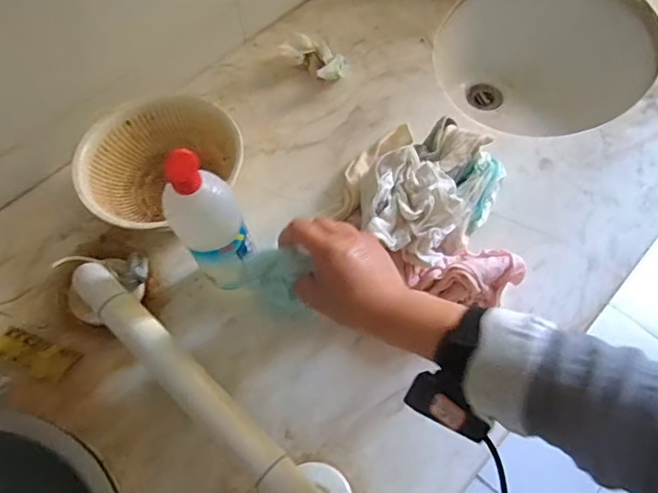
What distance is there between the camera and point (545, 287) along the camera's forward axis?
0.586 m

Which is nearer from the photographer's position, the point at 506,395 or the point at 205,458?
the point at 506,395

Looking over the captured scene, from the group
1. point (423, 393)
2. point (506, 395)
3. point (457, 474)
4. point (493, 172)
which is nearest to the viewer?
point (506, 395)

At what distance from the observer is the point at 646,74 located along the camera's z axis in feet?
2.587

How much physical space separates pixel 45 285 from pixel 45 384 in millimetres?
112

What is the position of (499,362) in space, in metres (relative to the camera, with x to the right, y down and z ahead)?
(0.117, 0.080, 0.349)

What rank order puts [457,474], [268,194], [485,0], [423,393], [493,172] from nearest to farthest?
[423,393], [457,474], [493,172], [268,194], [485,0]

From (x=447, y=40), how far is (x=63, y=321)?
72.8cm

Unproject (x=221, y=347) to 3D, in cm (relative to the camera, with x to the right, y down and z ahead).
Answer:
(-11.2, 10.8, 57.1)

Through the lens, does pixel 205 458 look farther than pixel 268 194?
No

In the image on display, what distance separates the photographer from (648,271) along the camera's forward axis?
62.59 inches

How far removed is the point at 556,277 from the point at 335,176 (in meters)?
0.293

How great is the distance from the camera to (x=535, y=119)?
887 mm

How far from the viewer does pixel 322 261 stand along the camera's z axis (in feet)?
1.436

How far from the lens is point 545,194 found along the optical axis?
64.1 centimetres

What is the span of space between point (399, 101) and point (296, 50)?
0.511 feet

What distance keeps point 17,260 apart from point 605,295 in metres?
0.663

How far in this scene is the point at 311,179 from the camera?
0.658 m

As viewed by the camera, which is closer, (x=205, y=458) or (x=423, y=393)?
(x=423, y=393)

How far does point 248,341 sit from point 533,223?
0.359 m

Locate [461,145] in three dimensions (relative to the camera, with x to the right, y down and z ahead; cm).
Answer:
(15.6, -11.8, 60.3)

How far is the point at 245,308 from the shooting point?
58.7 cm

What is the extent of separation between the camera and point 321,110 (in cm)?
71.3
